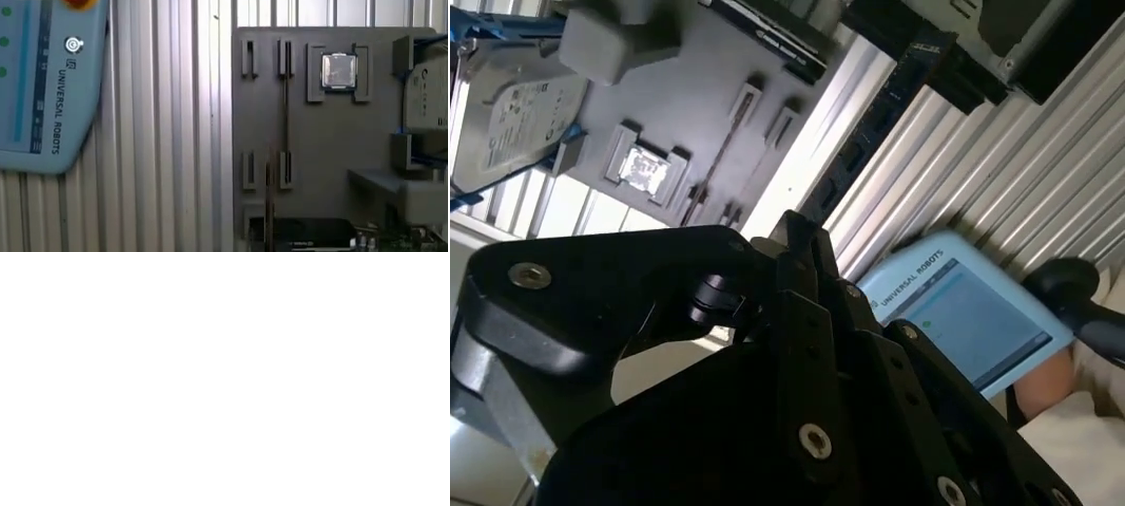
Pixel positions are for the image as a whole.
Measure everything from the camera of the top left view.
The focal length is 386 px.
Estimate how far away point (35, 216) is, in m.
0.396
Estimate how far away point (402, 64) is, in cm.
36.2
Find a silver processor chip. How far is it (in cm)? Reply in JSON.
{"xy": [339, 70], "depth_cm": 37.3}
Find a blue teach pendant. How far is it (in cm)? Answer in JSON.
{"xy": [15, 38], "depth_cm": 35.1}
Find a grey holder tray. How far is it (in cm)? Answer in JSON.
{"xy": [319, 156], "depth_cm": 39.1}
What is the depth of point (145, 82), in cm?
38.6
